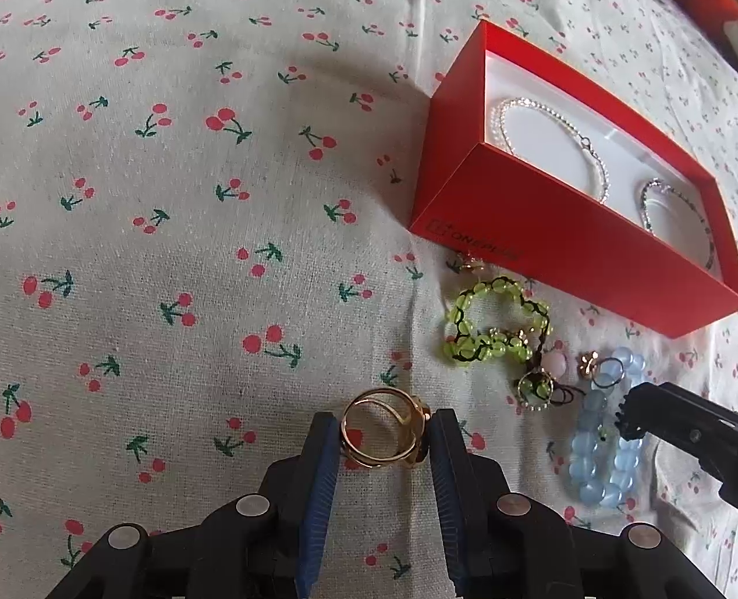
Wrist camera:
### Tell me if pixel [252, 124] is nearer to the camera than 10 inches. (Y/N)
Y

### When you look at this picture and think about how far things are from the camera, which would you say is nearer, pixel [733, 156] or pixel [698, 223]?
pixel [698, 223]

### Which is at less depth: pixel [534, 466] or pixel [215, 332]?
pixel [215, 332]

### Need depth of pixel [324, 387] from the camera. Report lengths in inches.
5.5

